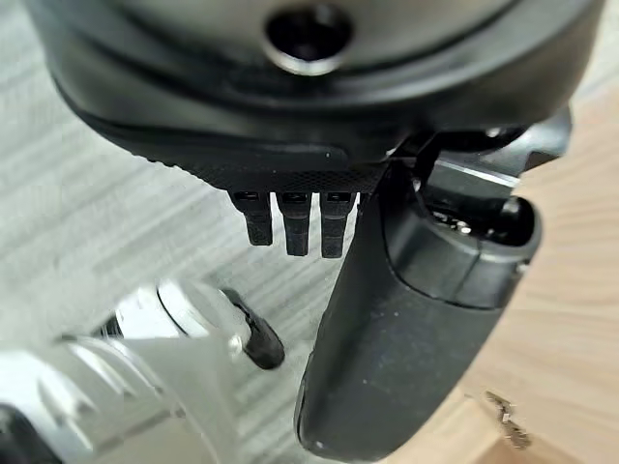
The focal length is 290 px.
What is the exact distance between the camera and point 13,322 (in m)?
0.505

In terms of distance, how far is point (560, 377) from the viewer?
353 millimetres

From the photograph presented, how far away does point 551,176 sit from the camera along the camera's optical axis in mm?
286

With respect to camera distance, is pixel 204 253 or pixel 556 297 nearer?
pixel 556 297

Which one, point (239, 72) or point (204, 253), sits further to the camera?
point (204, 253)

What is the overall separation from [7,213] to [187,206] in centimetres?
30.9

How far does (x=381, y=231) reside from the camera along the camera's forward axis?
6.4 cm

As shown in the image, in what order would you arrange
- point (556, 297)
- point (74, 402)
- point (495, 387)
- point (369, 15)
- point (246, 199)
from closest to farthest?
point (369, 15)
point (246, 199)
point (74, 402)
point (556, 297)
point (495, 387)

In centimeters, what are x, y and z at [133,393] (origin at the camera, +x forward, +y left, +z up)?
(19.6, 12.7, -10.1)

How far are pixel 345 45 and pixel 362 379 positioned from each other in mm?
72

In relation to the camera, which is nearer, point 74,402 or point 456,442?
point 74,402

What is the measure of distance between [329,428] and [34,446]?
0.162 m

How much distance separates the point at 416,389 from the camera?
0.073m

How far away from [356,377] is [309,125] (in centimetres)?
6.1

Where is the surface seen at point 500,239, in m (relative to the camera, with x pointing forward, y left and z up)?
(0.064, -0.039, 0.001)

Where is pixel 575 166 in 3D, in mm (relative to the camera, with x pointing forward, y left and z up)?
(263, -228, 69)

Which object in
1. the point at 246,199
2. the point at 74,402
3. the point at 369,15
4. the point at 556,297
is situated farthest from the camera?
the point at 556,297

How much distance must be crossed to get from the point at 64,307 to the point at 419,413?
25.99 inches

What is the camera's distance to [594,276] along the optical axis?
0.279m

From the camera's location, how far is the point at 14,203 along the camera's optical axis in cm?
51.5

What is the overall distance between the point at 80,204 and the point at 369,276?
65.1 cm

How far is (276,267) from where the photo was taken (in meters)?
0.573

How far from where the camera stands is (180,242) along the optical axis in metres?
0.549
